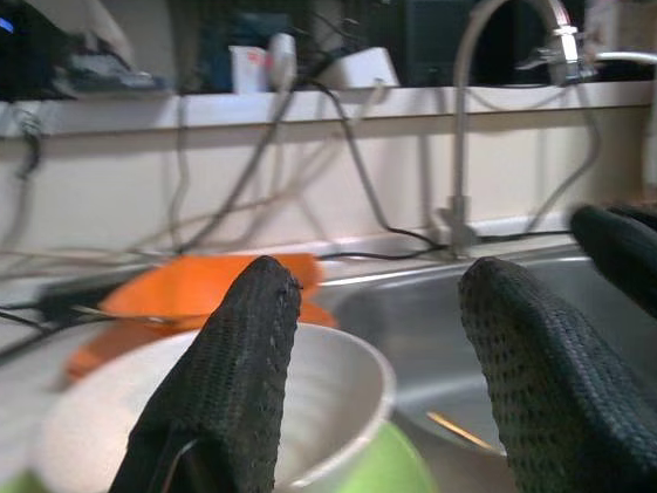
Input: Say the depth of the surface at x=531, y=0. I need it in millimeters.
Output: About 485 mm
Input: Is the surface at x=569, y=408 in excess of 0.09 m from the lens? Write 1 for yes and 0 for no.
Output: 0
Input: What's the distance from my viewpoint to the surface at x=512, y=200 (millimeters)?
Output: About 758 mm
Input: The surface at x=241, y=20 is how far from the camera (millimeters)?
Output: About 634 mm
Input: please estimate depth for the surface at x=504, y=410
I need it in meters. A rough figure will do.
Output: About 0.08 m
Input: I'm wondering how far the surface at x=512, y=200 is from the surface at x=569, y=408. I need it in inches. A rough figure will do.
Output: About 30 in
